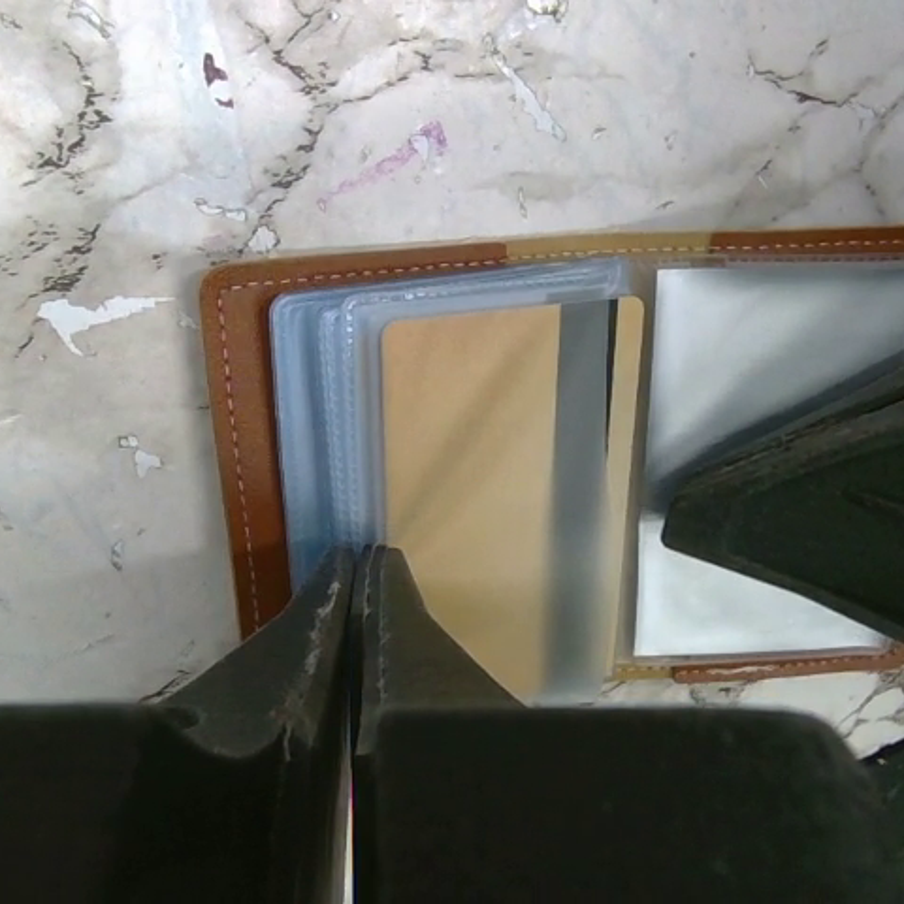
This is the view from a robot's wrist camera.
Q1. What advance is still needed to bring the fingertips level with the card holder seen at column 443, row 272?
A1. 3.9 centimeters

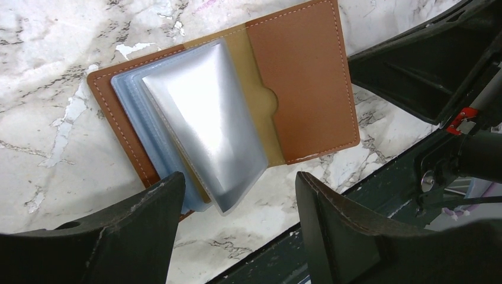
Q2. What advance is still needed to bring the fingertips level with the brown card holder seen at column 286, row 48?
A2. 7.1 centimeters

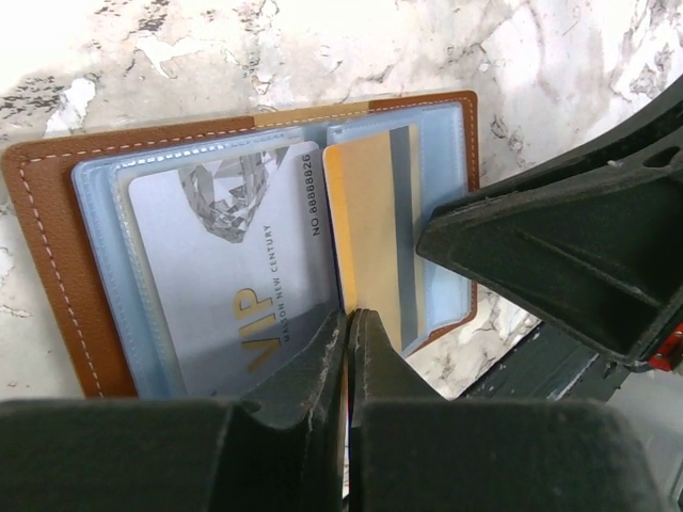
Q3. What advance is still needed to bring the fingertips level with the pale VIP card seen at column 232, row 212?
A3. 1.3 centimeters

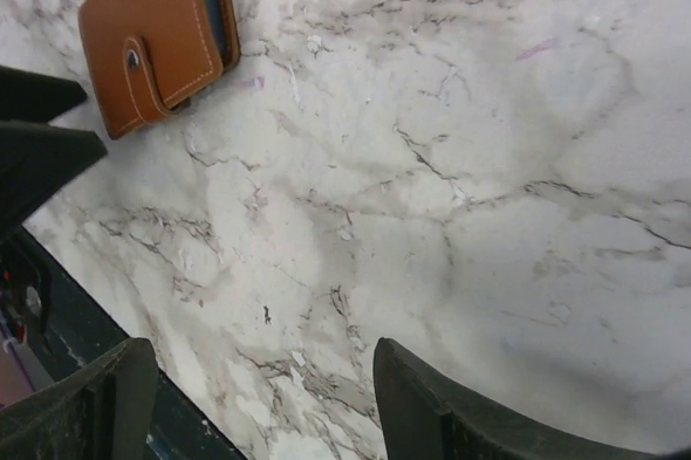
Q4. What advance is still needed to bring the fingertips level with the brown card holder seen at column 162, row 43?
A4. 15.0 centimeters

